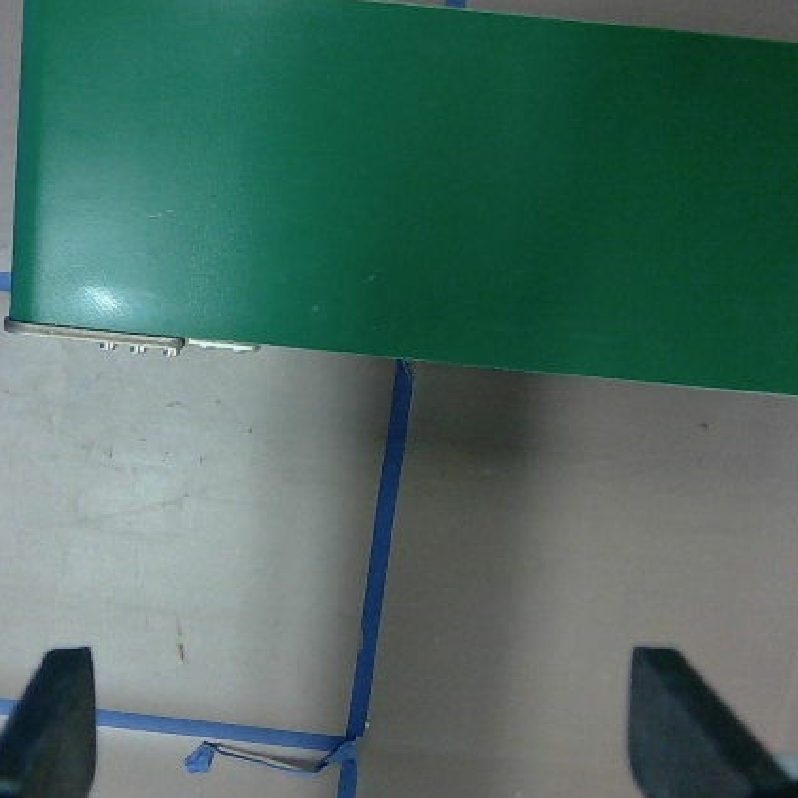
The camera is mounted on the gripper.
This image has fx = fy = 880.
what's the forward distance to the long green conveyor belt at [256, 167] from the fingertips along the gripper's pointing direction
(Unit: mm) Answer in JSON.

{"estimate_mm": 233}

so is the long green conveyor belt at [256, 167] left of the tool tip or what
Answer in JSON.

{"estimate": true}

